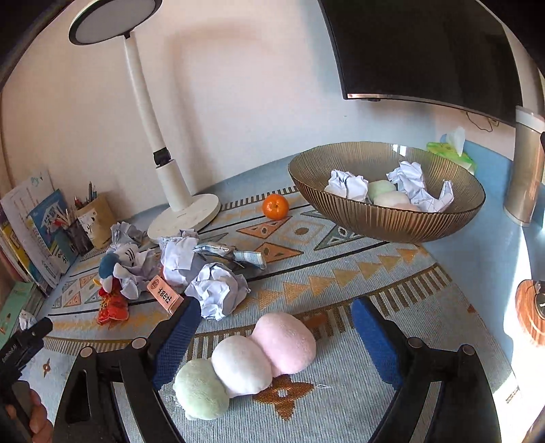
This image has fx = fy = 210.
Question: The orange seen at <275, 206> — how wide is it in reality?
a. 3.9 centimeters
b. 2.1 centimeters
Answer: a

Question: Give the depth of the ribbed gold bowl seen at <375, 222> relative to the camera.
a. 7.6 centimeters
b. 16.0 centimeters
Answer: b

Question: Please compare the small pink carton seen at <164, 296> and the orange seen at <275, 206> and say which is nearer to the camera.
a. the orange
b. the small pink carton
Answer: b

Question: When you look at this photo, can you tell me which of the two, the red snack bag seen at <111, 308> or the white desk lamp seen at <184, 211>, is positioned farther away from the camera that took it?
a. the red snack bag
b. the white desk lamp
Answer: b

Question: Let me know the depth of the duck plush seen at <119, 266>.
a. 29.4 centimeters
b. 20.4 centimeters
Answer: b

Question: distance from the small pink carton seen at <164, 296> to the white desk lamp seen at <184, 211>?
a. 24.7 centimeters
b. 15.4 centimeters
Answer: a

